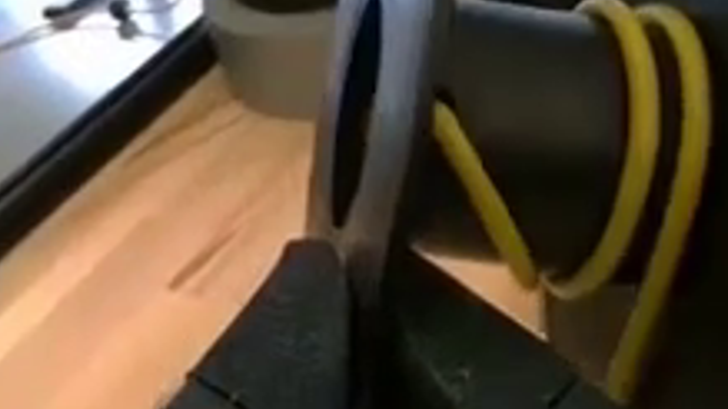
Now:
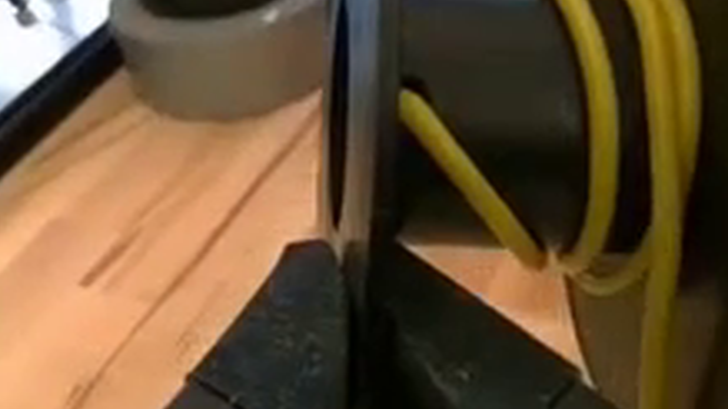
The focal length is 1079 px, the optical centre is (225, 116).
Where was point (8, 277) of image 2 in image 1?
[96, 277]
